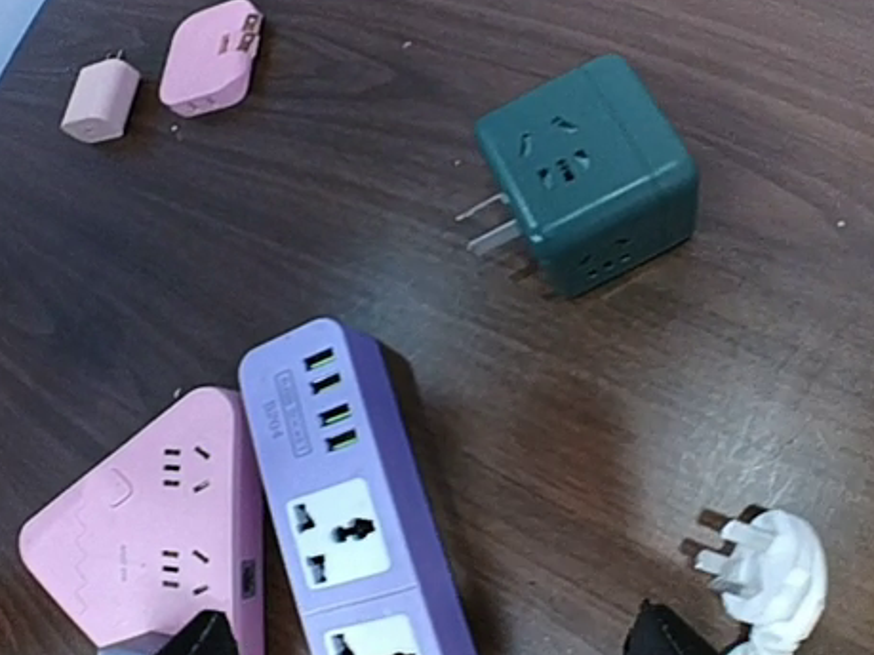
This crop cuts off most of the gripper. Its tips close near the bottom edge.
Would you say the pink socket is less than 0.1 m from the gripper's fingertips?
no

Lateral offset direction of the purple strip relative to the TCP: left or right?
left

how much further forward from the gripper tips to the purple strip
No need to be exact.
0.10 m

